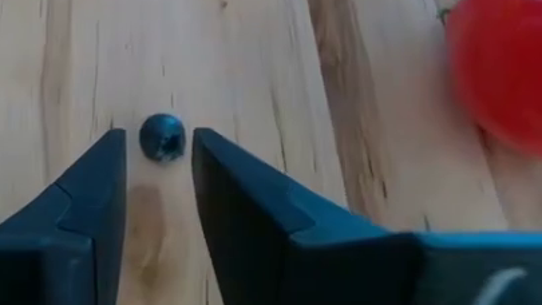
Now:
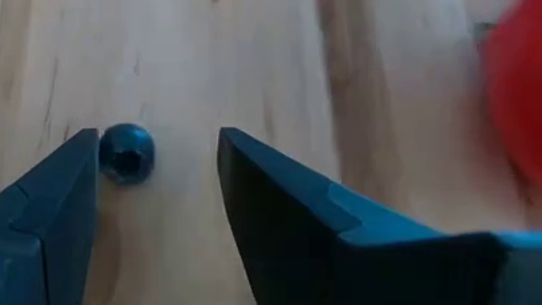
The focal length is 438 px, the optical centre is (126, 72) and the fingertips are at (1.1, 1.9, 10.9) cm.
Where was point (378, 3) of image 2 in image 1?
out of view
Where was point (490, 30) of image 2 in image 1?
[448, 14]
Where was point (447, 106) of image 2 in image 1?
[421, 80]
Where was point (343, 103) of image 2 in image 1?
[335, 83]
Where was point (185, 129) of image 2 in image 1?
[208, 113]
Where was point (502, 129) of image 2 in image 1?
[464, 96]
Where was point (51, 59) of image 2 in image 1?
[92, 67]
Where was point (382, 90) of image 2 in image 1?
[367, 70]
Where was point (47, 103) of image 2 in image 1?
[92, 104]
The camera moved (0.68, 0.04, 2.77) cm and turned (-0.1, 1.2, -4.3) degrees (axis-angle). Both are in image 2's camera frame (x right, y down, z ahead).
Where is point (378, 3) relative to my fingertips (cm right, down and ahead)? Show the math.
Same point in image 1: out of view, so can't triangulate
Depth by eye ≈ 13.1 cm
Right of the camera = (x - centre x) · depth / focal length = (378 - 126) · 13.1 / 438 = 7.5 cm
Down from the camera = (y - centre y) · depth / focal length = (3 - 72) · 13.1 / 438 = -2.1 cm
Offset = (right, down, depth) - fingertips = (7.5, -2.1, 13.1) - (1.1, 1.9, 10.9) = (6.4, -4.0, 2.2) cm
Between the fingers? no
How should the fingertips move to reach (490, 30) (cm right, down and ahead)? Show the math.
Same point in image 1: (448, 14)
Lens distortion: small
Corrected for the turn = (448, 14) rotated by (0.1, -1.2, 4.3) degrees = (438, 38)
Disparity in x = 438 - 490 = -52 px
Pixels from centre = 438 - 126 = 312 px
Depth = (focal length · move right - pixels from centre · move ahead) / disparity = (438 · 0.68 - 312 · 2.77) / (-52) = (297.84 - 864.24) / (-52) = -566.4 / (-52) = 10.9 cm
Right of the camera ≈ 9.2 cm
Down from the camera ≈ -1.1 cm
Offset = (right, down, depth) - fingertips = (9.2, -1.1, 10.9) - (1.1, 1.9, 10.9) = (8.1, -3.0, 0.0) cm
Between the fingers? no
